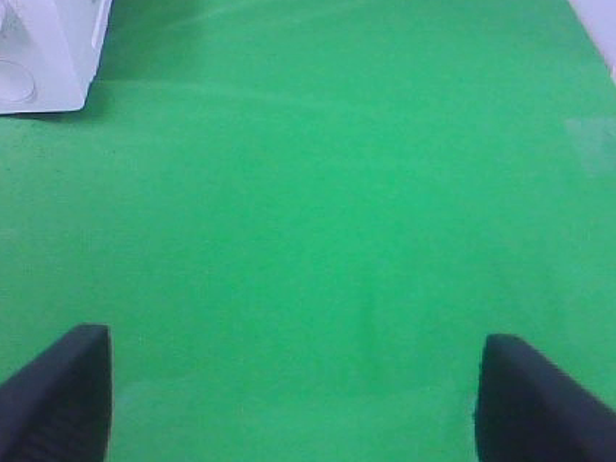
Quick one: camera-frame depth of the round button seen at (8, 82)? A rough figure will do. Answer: It's roughly 0.49 m from the lens.
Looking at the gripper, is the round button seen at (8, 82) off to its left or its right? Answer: I'd say left.
